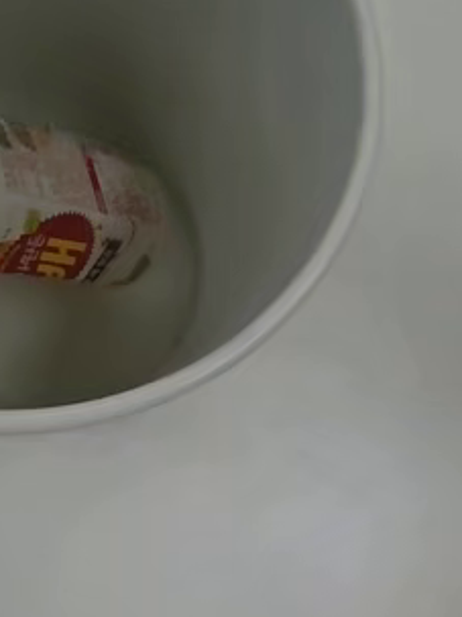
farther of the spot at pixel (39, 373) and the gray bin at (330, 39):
the spot at pixel (39, 373)
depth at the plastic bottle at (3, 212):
30.3 cm
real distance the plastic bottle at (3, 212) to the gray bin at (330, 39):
13.3 cm
